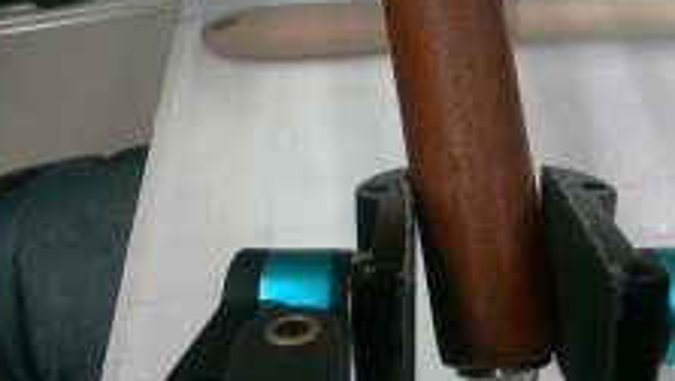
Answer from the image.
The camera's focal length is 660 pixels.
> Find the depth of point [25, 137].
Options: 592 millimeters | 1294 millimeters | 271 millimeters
1294 millimeters
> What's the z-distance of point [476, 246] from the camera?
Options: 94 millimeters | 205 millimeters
94 millimeters
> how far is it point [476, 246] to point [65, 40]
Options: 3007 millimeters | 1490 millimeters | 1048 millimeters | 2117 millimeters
1490 millimeters
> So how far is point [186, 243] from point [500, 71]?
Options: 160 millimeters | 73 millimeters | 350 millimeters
160 millimeters
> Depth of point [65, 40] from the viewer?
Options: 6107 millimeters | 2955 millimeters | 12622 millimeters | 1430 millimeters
1430 millimeters
